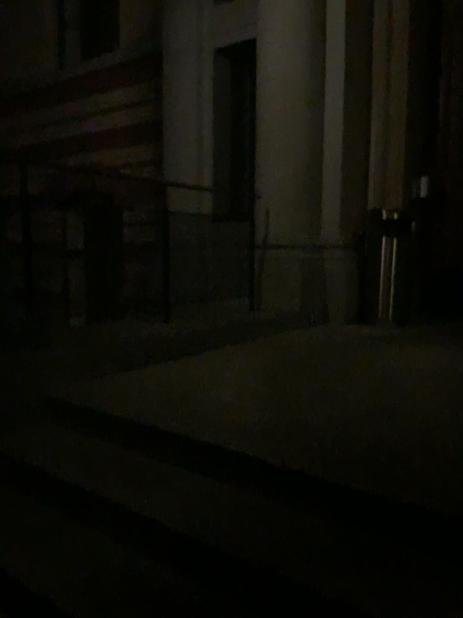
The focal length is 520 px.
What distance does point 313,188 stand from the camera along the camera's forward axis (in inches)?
191

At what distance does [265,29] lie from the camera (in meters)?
4.53

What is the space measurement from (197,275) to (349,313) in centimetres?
148

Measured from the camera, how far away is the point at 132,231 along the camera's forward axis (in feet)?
11.5

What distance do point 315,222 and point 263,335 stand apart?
1.50 m

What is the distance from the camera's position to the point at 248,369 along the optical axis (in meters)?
2.98

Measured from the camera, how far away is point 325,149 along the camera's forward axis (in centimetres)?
477

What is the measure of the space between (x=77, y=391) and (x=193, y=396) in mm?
579

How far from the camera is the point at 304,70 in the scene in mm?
4664

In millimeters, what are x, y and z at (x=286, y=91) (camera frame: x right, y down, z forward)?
(501, -1866, 4617)

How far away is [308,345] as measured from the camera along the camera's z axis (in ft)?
12.0

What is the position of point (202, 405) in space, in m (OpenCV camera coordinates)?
(-0.12, 0.45, 2.29)

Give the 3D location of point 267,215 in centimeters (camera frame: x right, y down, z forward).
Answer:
(34, -79, 472)

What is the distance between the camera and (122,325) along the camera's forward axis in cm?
324

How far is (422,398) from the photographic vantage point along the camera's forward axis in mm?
2434
